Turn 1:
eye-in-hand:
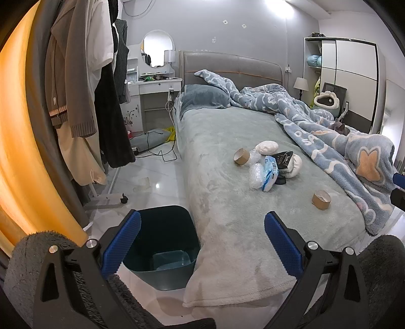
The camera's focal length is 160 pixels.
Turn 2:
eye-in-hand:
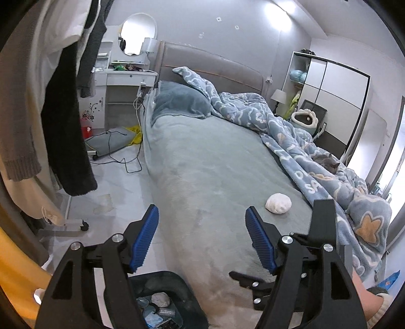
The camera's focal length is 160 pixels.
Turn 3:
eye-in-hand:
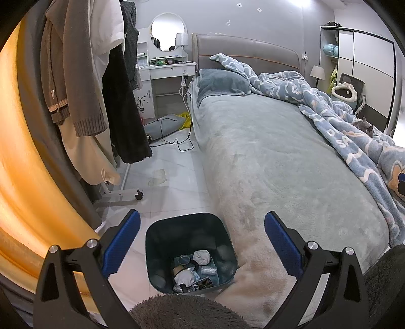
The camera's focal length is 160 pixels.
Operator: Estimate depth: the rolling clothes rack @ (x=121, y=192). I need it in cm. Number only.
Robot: 79.9
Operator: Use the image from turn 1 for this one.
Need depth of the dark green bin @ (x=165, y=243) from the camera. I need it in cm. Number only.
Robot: 57.6
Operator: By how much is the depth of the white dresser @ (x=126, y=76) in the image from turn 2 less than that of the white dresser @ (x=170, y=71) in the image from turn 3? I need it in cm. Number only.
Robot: 22.3
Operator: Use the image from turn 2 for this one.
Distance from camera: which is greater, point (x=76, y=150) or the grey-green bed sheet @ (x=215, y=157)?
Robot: grey-green bed sheet @ (x=215, y=157)
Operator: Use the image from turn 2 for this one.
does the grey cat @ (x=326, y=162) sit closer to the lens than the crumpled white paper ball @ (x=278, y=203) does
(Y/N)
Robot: N
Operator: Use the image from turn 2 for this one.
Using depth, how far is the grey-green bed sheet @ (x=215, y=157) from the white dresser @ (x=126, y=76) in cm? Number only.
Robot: 123.3
